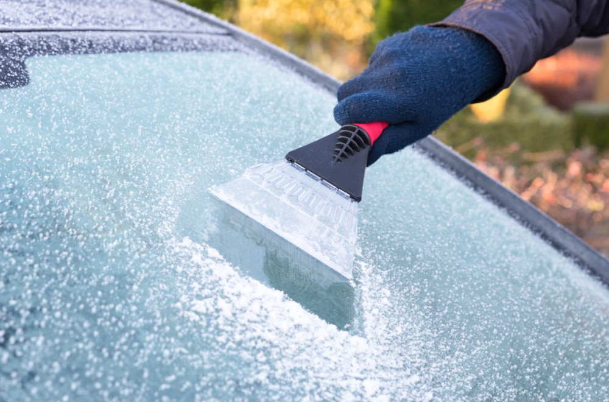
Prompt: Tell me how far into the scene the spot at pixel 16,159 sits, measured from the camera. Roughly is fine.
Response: 0.42 m

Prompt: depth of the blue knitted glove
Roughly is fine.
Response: 0.53 m

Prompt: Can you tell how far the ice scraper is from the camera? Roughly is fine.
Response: 0.48 m

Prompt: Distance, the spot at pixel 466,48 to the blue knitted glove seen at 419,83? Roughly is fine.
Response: 0.06 m

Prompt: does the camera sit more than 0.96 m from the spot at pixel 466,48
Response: No

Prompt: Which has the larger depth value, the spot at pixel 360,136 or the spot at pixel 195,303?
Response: The spot at pixel 360,136

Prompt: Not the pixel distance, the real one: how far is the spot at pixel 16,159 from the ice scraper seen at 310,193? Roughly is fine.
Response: 0.17 m

